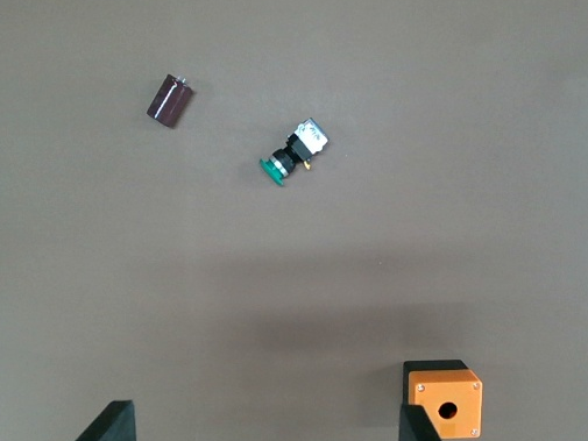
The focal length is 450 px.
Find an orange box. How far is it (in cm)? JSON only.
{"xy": [444, 386], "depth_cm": 51.4}
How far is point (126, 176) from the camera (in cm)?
53.4
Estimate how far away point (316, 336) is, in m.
0.57
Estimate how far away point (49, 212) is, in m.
0.54
